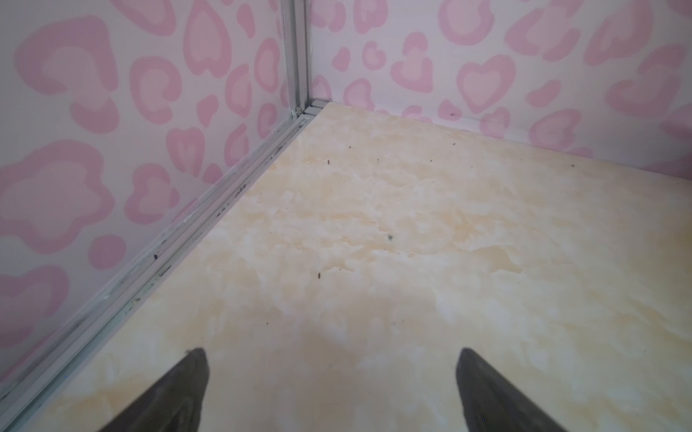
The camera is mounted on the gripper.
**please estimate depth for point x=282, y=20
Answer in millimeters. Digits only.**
394

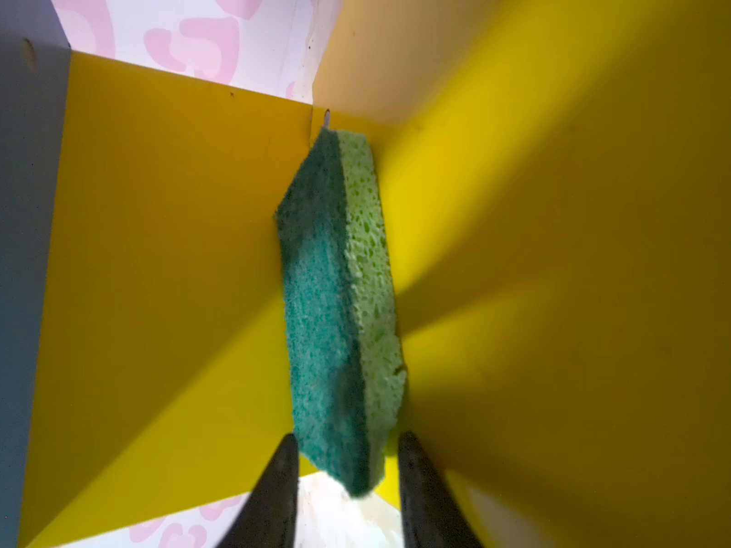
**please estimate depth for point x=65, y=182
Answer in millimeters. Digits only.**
126

